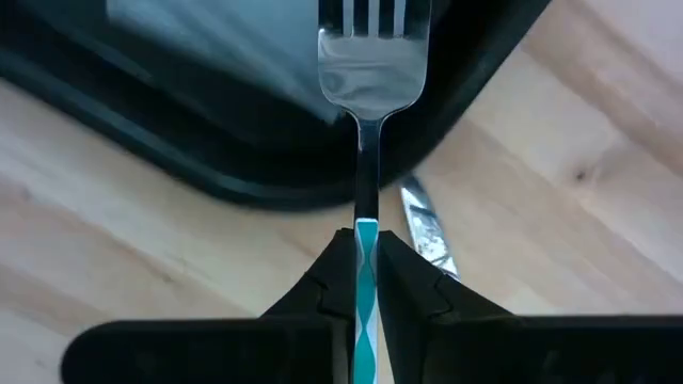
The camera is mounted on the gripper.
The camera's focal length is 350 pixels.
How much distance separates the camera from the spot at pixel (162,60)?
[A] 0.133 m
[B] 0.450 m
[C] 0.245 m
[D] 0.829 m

[A]

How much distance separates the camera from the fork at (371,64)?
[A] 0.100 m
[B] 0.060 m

[A]

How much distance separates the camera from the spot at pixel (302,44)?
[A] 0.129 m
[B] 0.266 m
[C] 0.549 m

[A]

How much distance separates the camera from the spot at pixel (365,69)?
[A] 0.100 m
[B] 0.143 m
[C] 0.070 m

[A]

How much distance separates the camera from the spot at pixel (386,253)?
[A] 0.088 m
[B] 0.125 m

[A]

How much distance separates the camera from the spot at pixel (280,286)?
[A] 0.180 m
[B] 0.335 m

[A]

